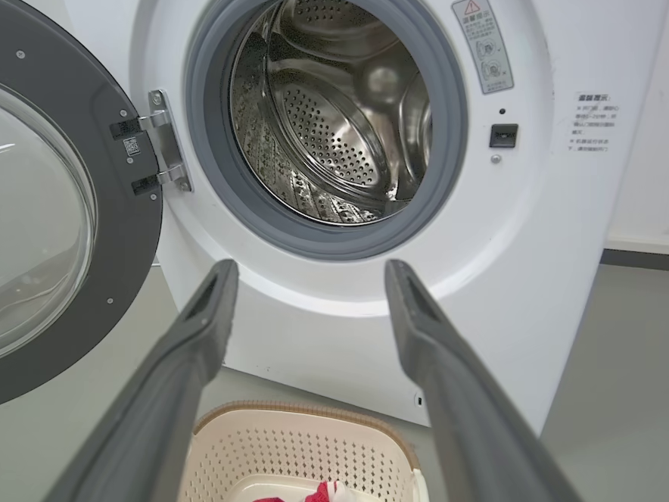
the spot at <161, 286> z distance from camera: 104.8 centimeters
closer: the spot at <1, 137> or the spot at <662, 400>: the spot at <1, 137>
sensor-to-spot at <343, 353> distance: 57.3 centimeters
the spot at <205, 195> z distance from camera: 53.2 centimeters
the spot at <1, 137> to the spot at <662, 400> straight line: 98.9 centimeters
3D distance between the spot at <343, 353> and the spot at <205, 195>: 31.2 centimeters
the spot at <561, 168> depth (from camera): 34.0 centimeters
